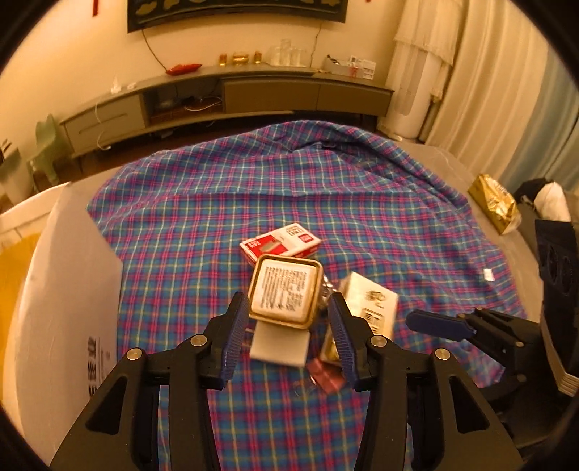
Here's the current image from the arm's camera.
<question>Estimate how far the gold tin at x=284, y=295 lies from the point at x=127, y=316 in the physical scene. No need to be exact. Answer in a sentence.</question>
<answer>The point at x=127, y=316 and the gold tin at x=284, y=295 sit about 16 centimetres from each other.</answer>
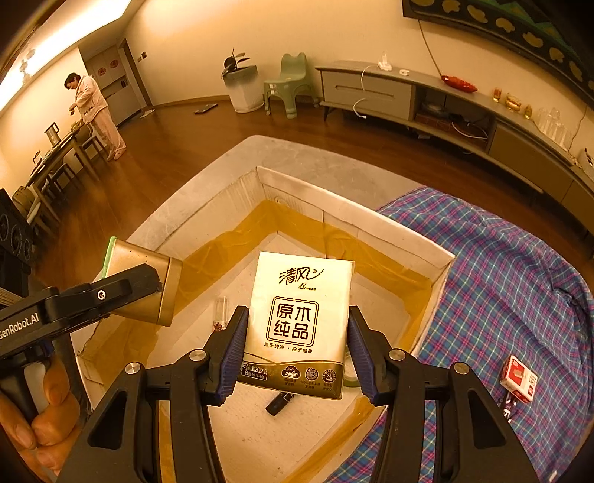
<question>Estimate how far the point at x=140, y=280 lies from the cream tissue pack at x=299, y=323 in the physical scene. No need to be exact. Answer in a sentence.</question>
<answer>The cream tissue pack at x=299, y=323 and the point at x=140, y=280 sit about 9 centimetres from each other.</answer>
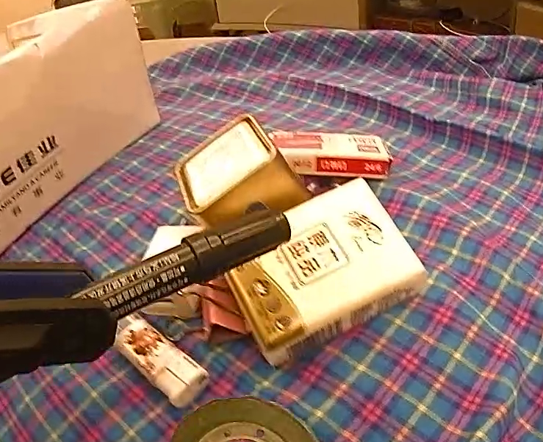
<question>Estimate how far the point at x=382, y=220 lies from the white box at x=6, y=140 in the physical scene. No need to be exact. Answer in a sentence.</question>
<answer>The white box at x=6, y=140 and the point at x=382, y=220 sit about 24 centimetres from each other.</answer>
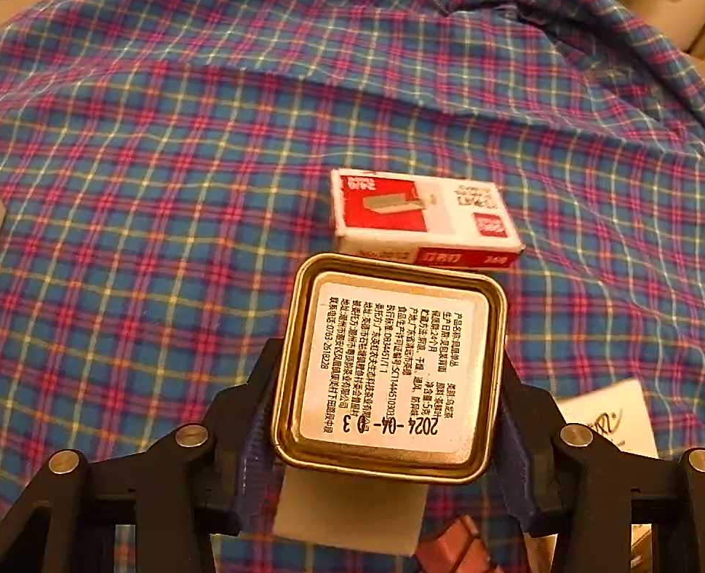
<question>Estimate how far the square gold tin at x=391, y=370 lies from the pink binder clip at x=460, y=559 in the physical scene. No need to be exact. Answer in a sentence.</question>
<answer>The pink binder clip at x=460, y=559 and the square gold tin at x=391, y=370 sit about 8 centimetres from each other.</answer>
